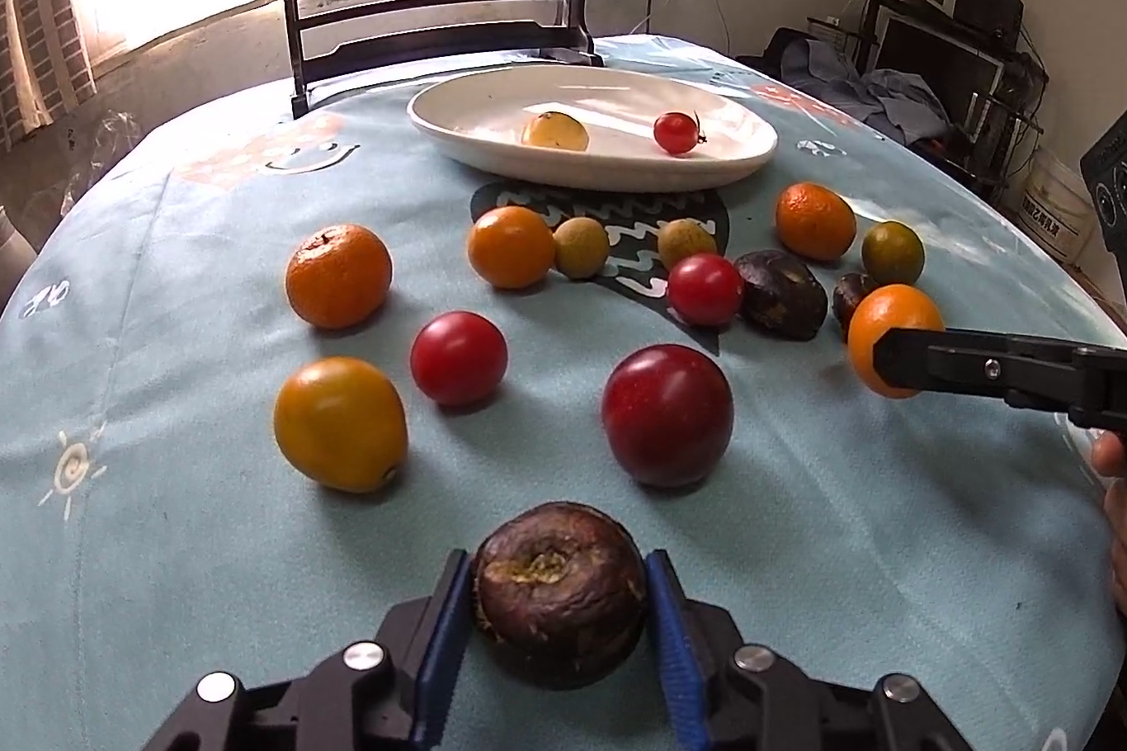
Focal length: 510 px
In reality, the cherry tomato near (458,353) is 1.2 inches wide.
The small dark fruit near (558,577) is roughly 1.5 inches across.
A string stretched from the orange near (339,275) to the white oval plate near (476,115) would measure 9.9 inches.
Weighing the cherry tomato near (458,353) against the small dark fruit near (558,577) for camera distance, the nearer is the small dark fruit.
